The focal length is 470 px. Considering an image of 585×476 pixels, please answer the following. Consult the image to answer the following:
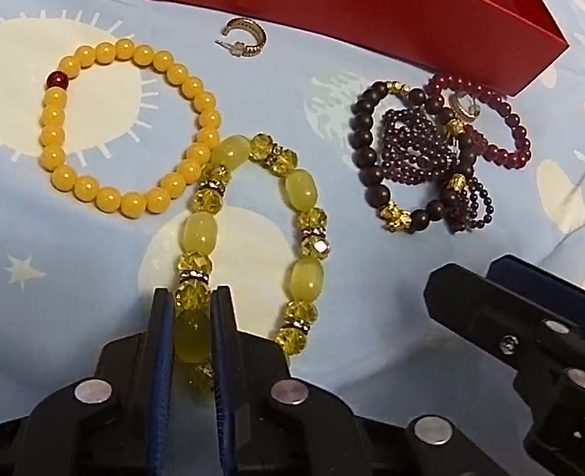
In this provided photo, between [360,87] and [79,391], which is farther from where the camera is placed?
[360,87]

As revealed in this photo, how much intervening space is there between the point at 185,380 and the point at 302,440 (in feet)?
0.188

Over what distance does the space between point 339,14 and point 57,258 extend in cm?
14.6

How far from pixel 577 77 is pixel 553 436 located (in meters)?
0.347

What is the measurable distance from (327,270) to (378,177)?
42 mm

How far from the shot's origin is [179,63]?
0.503 feet

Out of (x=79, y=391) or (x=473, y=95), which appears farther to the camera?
(x=473, y=95)

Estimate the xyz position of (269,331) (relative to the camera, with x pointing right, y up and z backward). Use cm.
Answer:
(-0.6, -2.7, -13.6)

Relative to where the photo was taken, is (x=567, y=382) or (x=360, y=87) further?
(x=360, y=87)

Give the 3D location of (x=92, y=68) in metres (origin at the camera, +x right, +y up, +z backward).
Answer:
(-0.067, 0.058, -0.141)

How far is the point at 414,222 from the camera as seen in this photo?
16.9cm

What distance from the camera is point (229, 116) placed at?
0.158m

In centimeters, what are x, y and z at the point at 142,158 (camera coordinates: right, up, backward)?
(-4.6, 2.4, -13.8)

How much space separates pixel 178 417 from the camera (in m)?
0.116

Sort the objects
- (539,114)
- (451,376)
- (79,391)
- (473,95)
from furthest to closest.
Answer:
(539,114)
(473,95)
(451,376)
(79,391)

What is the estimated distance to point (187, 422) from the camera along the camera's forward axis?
11.6 centimetres

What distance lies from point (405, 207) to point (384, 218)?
0.045ft

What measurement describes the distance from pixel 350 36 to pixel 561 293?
0.139 meters

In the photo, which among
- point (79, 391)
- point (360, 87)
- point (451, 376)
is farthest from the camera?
point (360, 87)

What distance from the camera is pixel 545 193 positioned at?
22.8 centimetres

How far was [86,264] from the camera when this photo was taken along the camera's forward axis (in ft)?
0.392

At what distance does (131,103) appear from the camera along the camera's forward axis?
0.470 ft

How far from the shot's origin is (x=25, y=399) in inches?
3.94
